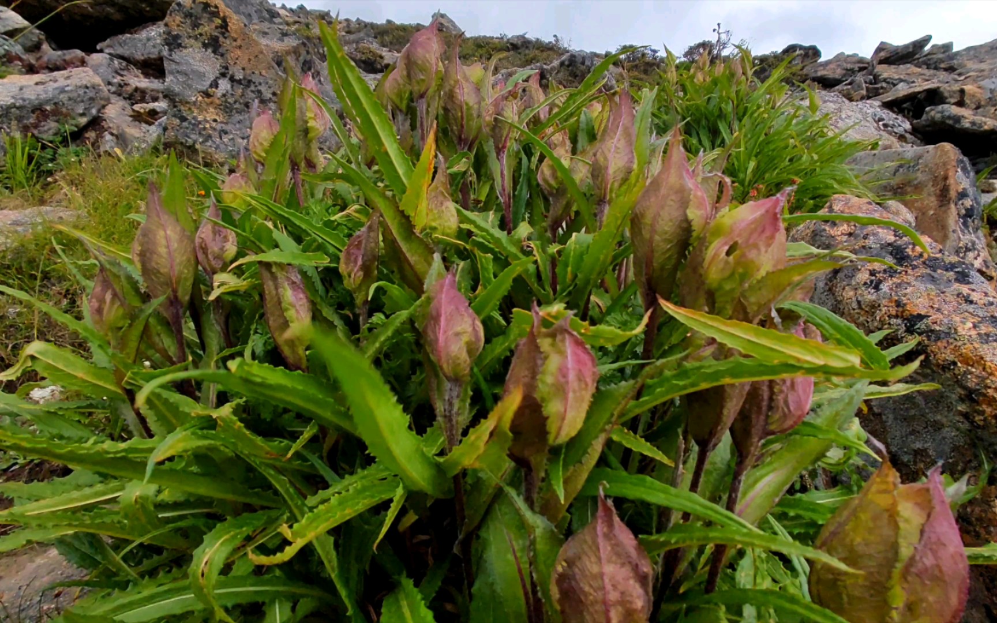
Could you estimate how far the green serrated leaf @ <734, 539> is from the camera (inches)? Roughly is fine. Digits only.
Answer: 12
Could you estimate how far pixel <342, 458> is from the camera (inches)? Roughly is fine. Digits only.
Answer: 20
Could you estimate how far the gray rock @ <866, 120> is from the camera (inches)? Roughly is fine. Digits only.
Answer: 109
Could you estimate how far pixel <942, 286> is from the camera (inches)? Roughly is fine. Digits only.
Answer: 30
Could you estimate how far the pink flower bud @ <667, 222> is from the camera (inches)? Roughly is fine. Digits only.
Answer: 14
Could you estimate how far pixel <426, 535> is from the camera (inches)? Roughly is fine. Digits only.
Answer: 19
